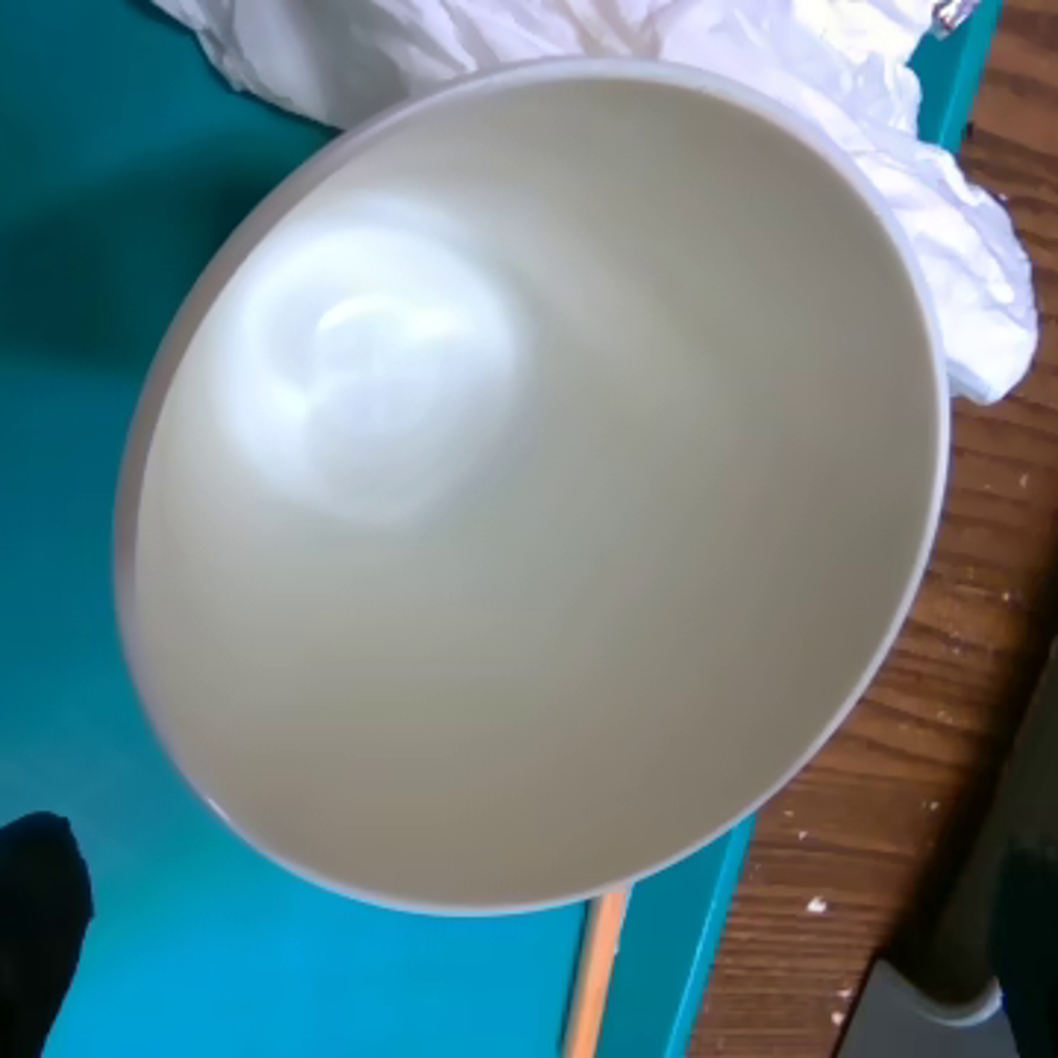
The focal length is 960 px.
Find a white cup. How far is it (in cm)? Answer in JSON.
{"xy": [539, 468], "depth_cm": 13.1}
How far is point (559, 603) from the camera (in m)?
0.122
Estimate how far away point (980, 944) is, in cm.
24.5
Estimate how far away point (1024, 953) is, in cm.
9.0
